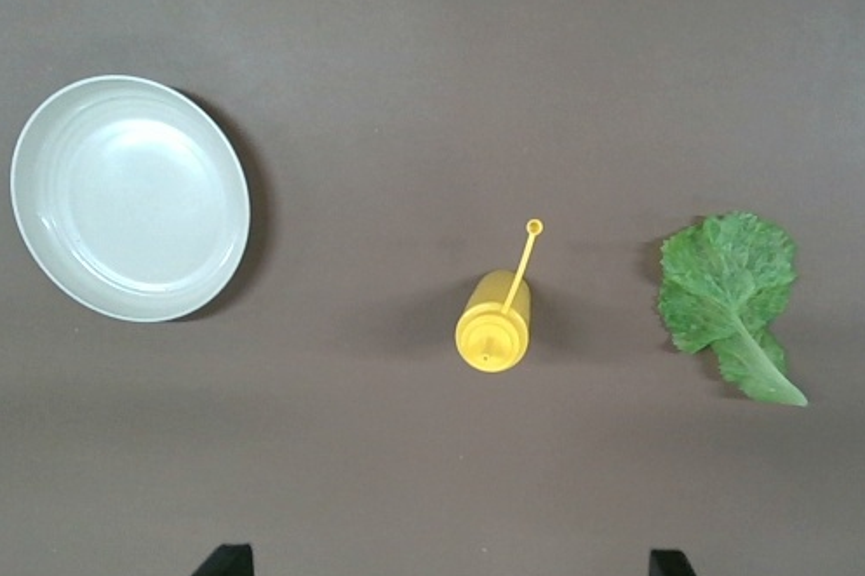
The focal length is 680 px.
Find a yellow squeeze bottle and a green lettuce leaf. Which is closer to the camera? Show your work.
Yellow squeeze bottle: pixel (491, 333), depth ~ 42.6 cm
Green lettuce leaf: pixel (728, 268), depth ~ 54.2 cm
Comparison: 42.6 < 54.2
Answer: yellow squeeze bottle
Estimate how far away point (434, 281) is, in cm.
57.4
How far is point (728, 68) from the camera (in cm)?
52.4
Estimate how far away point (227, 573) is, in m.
0.135
